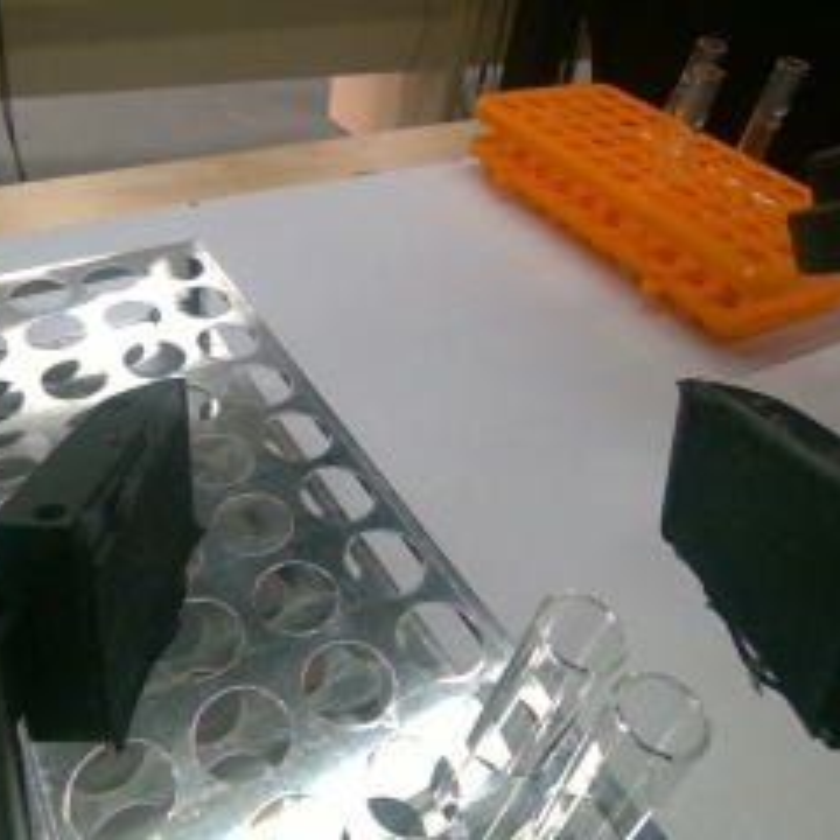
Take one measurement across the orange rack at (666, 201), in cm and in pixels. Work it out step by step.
Real span ≈ 25.1 cm
Edges: (488, 95), (834, 306)
Span in pixels = √((834 - 488)² + (306 - 95)²) = 405 px
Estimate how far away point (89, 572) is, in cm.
7.0
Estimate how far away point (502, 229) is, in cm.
47.0
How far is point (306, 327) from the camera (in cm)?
37.4
